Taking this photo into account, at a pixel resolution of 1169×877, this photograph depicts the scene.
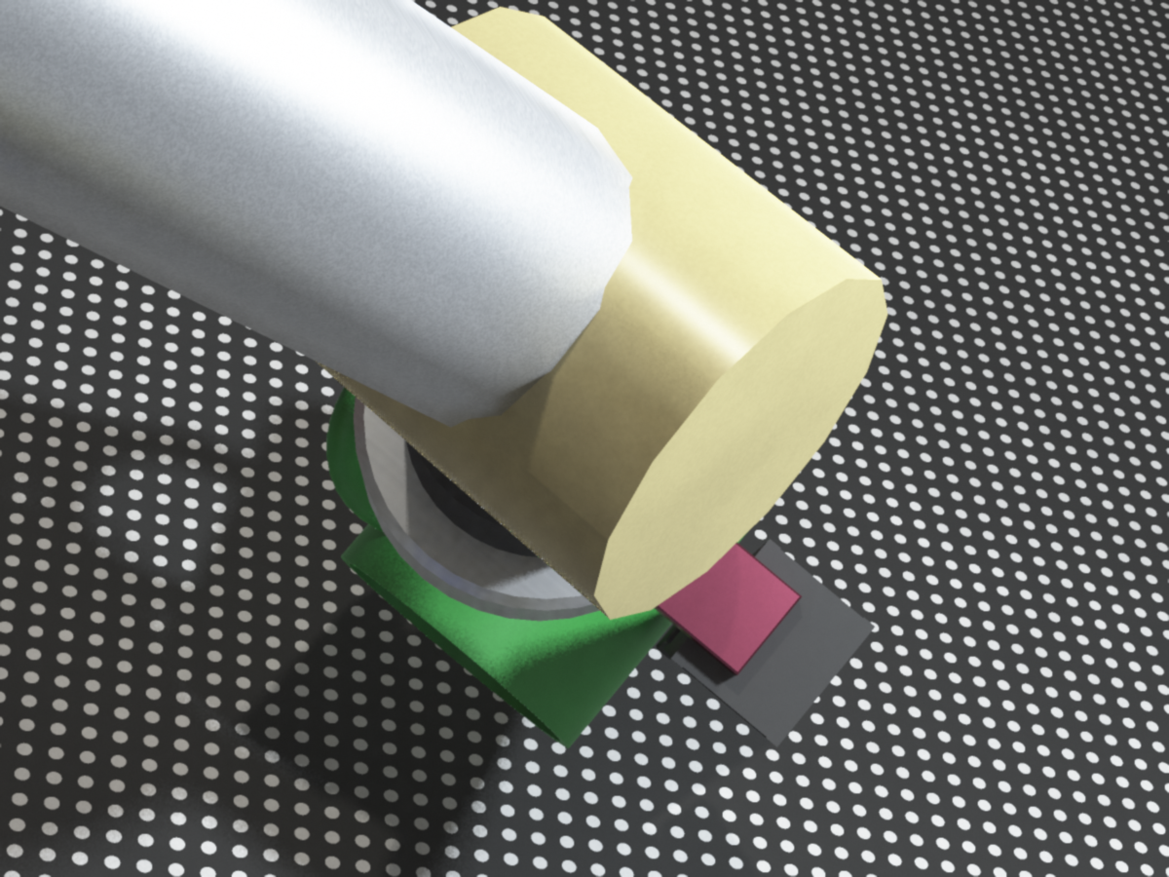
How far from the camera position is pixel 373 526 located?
67.6cm

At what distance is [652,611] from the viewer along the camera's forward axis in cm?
68.0

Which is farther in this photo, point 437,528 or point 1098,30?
point 1098,30

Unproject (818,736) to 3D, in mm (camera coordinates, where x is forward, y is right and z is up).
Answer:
(791, 70, -89)

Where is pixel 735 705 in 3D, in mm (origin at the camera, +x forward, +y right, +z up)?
(584, 33, -59)

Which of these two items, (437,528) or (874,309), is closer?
(874,309)

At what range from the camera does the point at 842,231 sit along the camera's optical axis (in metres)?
0.98

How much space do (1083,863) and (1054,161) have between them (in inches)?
14.25

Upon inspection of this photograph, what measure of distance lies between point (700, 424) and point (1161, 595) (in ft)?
1.75

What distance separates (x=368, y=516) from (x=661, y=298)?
29.7 centimetres

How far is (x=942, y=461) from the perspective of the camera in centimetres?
90.1

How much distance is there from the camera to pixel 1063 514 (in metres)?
0.90

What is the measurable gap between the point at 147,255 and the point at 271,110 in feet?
0.09

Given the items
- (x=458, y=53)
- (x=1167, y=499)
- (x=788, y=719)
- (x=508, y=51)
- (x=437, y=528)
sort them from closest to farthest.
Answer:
(x=458, y=53), (x=508, y=51), (x=437, y=528), (x=788, y=719), (x=1167, y=499)

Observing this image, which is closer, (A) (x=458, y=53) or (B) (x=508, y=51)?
(A) (x=458, y=53)

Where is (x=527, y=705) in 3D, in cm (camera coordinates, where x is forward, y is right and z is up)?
(66.6, -1.4, -6.7)

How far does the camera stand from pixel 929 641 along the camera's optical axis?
83.5 cm

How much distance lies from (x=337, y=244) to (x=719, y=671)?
0.26m

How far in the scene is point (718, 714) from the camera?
78.5 cm

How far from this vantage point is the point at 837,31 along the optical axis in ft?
3.54

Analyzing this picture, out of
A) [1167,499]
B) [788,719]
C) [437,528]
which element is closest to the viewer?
[437,528]

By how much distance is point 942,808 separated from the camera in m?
0.79

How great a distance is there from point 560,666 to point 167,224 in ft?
1.14
